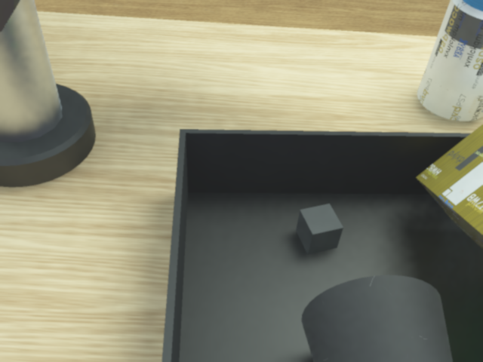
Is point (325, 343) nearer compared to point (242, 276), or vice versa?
point (325, 343)

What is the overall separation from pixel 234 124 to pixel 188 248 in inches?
6.90

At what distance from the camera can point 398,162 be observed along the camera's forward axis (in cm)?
44.0

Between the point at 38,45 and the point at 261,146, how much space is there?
0.20 meters

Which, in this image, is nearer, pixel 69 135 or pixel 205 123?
pixel 69 135

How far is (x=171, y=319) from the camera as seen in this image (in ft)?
0.94

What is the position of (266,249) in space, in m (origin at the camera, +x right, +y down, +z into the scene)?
(0.021, 0.058, 0.416)

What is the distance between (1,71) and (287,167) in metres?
0.25

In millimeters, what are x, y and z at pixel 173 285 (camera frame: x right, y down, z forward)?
(-42, 64, 304)

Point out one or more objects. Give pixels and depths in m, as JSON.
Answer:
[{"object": "block", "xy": [318, 228], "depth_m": 0.400}]

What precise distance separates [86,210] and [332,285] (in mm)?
223

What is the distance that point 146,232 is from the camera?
426mm

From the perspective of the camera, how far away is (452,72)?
1.702 feet

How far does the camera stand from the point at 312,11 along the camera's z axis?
206.6cm

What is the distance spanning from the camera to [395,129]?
0.54m

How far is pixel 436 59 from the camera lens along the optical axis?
0.53 meters

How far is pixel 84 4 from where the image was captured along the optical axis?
6.602ft

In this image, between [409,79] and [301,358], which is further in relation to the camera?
[409,79]
